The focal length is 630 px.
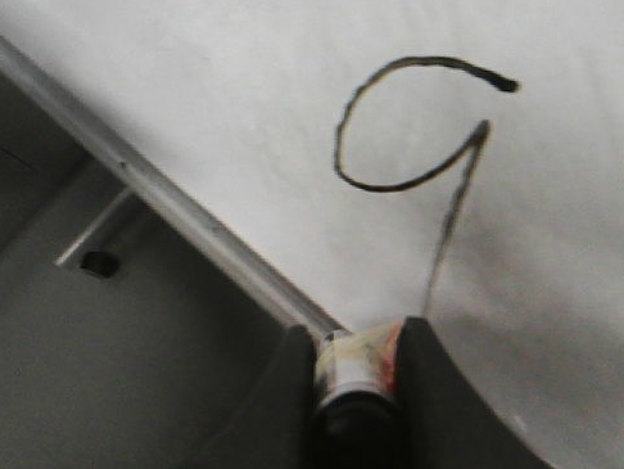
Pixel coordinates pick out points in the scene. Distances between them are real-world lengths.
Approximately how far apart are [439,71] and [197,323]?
1161mm

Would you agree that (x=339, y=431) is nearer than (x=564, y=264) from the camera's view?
Yes

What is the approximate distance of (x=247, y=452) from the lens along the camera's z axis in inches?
2.98

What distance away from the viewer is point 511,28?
16.1 cm

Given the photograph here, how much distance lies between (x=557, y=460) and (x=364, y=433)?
14.1cm

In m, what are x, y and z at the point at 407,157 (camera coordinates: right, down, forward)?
(0.031, -0.025, 0.199)

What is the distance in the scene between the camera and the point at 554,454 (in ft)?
0.67

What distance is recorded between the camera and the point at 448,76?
0.587ft

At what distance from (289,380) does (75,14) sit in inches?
10.28

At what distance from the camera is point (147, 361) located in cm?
130.4

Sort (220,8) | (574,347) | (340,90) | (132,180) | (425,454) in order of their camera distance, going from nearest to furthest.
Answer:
(425,454)
(574,347)
(340,90)
(220,8)
(132,180)

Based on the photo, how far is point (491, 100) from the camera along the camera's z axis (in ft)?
0.57

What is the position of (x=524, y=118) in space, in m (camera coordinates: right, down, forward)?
(0.058, -0.032, 0.168)

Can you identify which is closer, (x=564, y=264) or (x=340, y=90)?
(x=564, y=264)

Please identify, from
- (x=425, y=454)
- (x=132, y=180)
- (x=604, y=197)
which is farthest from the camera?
(x=132, y=180)

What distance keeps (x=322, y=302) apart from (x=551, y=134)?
0.12m

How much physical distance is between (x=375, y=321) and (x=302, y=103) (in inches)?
3.35

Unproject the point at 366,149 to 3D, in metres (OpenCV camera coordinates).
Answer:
(0.018, -0.028, 0.209)

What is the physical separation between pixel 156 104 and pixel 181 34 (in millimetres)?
41

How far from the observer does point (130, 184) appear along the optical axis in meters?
0.31

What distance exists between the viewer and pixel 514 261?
0.19 metres

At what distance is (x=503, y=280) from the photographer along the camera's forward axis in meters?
0.19

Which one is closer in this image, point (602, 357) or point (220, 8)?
point (602, 357)
